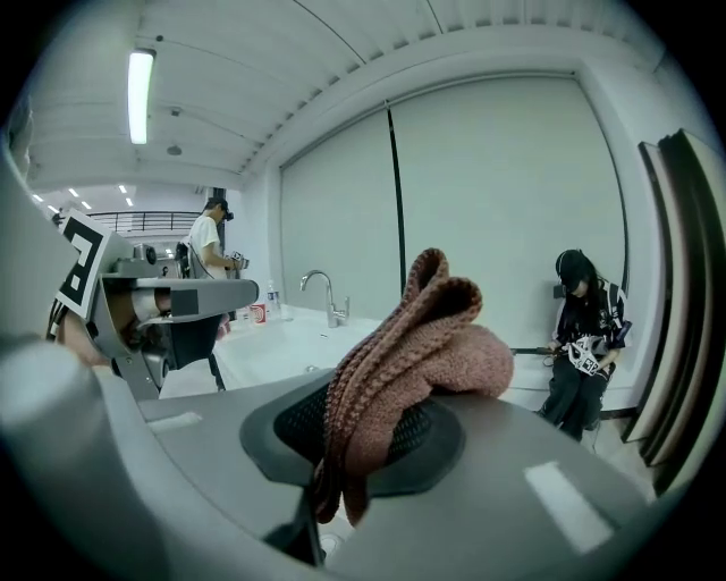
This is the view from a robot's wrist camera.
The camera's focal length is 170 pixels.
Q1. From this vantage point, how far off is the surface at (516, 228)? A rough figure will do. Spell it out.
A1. eighty-two centimetres

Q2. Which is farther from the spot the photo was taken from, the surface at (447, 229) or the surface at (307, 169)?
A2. the surface at (307, 169)

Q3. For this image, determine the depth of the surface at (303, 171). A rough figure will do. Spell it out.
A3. one hundred eighty-five centimetres

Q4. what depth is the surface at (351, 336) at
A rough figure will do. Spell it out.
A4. sixty-three centimetres

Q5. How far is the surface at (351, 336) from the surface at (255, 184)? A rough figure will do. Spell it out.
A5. two hundred ninety-eight centimetres

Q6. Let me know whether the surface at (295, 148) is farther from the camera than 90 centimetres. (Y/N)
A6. Y

